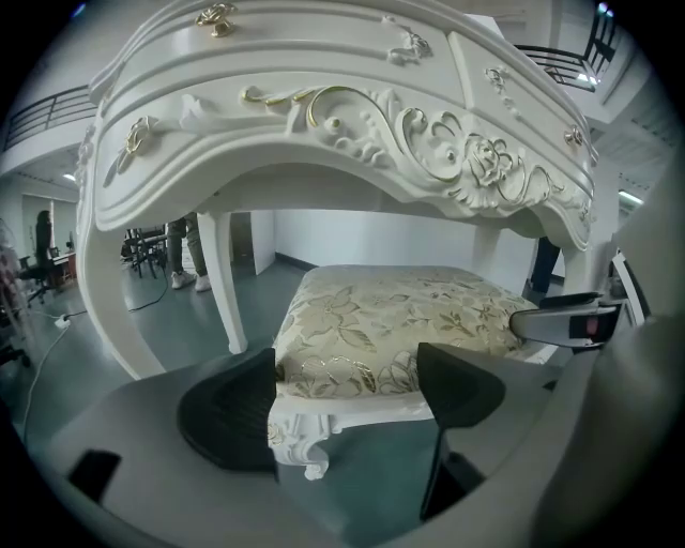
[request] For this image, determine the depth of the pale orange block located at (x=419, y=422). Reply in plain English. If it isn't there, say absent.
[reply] absent
[request] does the camera sit more than 0.8 ft from the table located at (x=218, y=278)
Return a boolean. If it isn't there, say absent.
[reply] true
